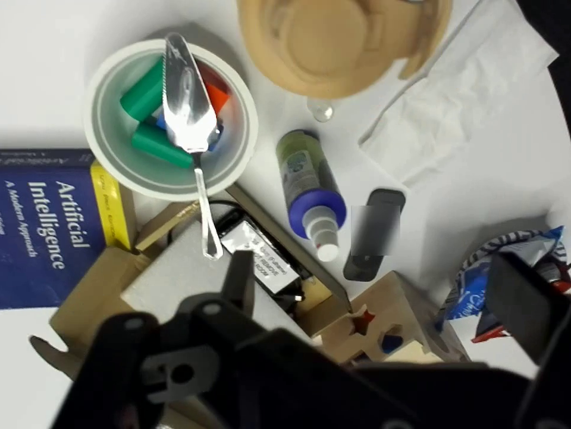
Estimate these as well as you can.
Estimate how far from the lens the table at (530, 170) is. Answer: Roughly 53.3 cm
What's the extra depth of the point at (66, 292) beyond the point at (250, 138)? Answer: Roughly 9.3 cm
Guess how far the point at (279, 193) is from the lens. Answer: Roughly 51.3 cm
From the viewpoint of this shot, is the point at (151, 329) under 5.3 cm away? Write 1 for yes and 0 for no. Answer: 0
